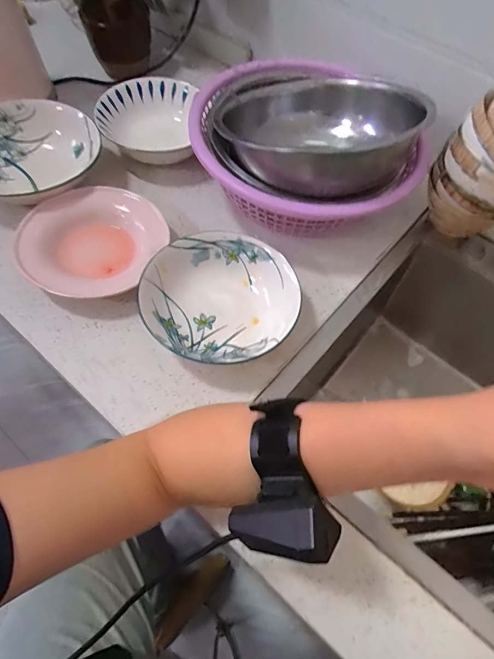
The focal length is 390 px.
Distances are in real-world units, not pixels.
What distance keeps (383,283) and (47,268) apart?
424mm

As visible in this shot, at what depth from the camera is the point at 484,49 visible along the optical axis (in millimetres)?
833

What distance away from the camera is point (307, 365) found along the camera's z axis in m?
0.454

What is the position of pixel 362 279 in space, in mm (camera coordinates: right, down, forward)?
(152, -66, 510)

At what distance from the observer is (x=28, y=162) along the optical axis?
57.3 centimetres

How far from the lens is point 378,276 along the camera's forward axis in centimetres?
51.5

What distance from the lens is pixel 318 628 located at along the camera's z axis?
0.322m

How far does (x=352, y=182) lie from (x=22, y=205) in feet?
1.349

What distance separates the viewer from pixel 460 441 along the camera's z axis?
0.195 metres

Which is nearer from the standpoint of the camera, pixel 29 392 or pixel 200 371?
pixel 200 371

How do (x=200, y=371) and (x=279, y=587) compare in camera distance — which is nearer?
(x=279, y=587)

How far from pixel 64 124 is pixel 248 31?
1.199 ft

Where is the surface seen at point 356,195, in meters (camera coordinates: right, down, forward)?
(0.134, -0.165, 0.478)

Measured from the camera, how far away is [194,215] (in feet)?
2.086

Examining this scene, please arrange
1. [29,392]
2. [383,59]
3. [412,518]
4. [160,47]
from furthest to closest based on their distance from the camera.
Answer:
[29,392] > [383,59] > [160,47] > [412,518]

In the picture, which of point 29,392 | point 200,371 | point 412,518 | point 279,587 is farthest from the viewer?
point 29,392

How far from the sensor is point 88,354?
42.3cm

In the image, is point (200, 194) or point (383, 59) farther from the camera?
point (383, 59)

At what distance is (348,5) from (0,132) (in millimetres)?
630

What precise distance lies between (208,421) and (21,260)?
0.332 m

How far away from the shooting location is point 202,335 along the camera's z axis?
17.33 inches

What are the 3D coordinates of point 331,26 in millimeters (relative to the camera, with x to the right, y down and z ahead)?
(157, -560, 717)

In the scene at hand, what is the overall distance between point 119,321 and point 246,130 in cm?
31.3
